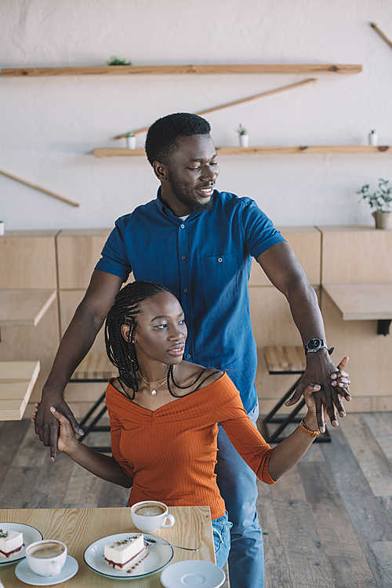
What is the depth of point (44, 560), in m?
1.04
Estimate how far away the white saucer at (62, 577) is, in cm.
102.8
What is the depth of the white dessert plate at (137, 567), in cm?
106.6
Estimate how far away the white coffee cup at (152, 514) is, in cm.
116.2
